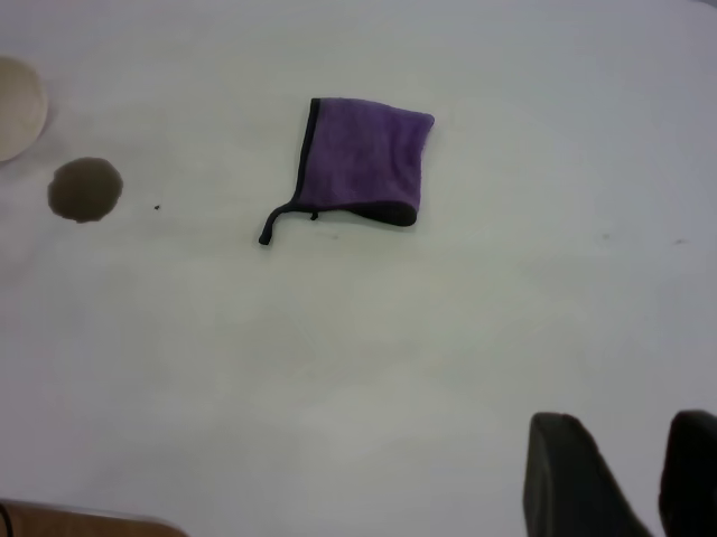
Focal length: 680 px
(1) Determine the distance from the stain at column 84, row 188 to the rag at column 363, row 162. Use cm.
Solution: Around 23.4 cm
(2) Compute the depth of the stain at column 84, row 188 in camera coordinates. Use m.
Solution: Around 0.573 m
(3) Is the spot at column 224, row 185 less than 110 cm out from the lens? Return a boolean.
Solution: True
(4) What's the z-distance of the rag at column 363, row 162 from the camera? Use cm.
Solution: Around 57.8 cm
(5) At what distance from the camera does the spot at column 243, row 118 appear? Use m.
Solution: Around 0.614 m
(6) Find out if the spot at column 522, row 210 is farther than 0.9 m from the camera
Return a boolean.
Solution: False
